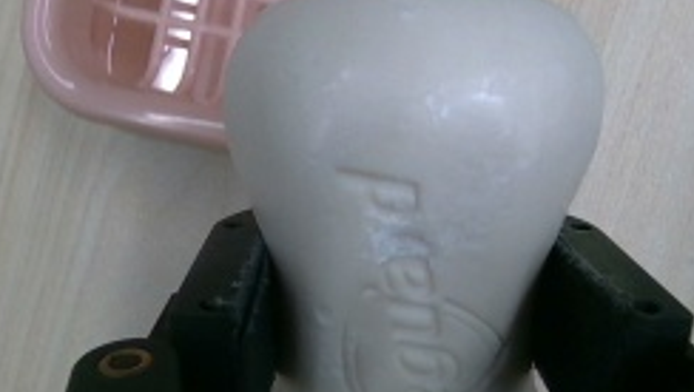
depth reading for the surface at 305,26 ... 0.075 meters
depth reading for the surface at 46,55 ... 0.133 meters
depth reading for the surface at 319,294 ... 0.079 meters
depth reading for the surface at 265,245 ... 0.087 meters
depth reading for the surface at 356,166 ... 0.073 meters
